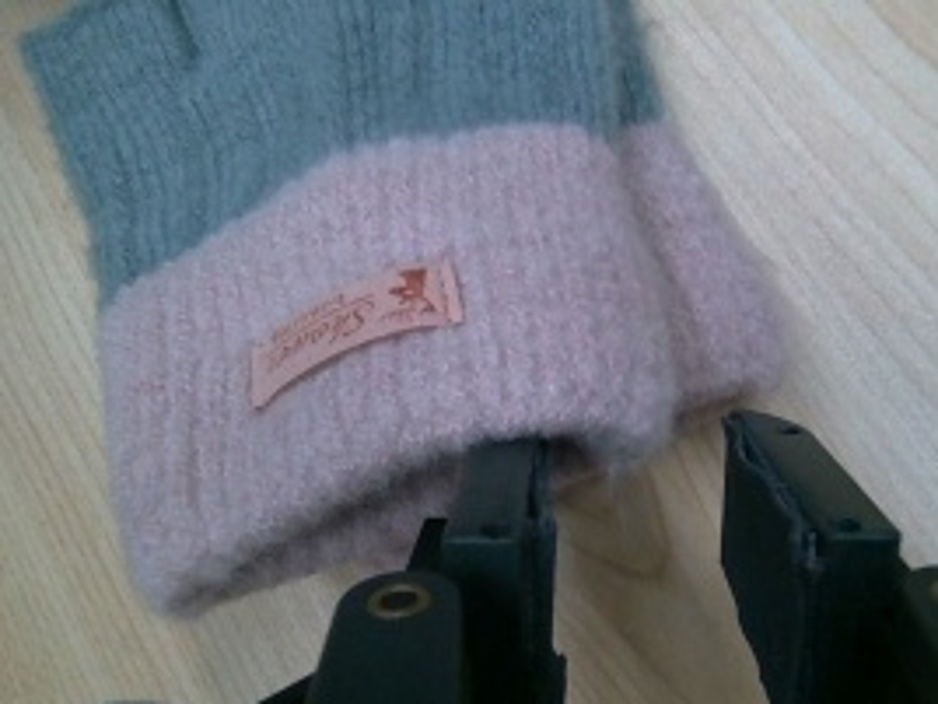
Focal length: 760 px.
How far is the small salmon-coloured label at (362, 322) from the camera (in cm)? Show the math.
Physical size ≈ 3.4 cm
Endpoints: (253, 369), (456, 282)
Size in pixels = √((456 − 253)² + (369 − 282)²) = 221 px
Distance = focal length × physical size ÷ size in pixels = 760 × 3.4 ÷ 221 = 11.7 cm
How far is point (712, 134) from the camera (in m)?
0.142
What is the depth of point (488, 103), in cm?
13.1
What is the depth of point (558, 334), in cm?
10.8
